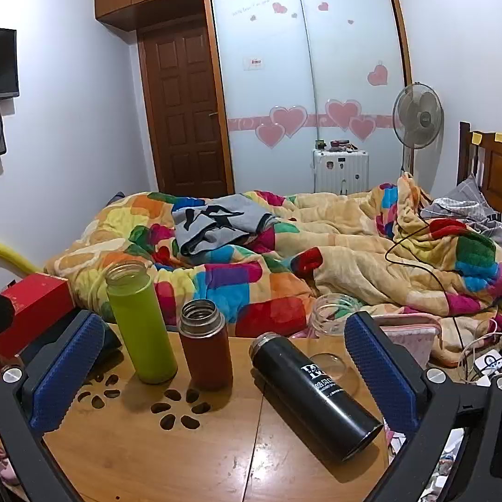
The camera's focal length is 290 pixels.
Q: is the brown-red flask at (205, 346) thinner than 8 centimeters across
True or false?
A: True
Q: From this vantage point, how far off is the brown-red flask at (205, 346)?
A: 33.0 centimeters
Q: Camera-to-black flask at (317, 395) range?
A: 27.1 centimeters
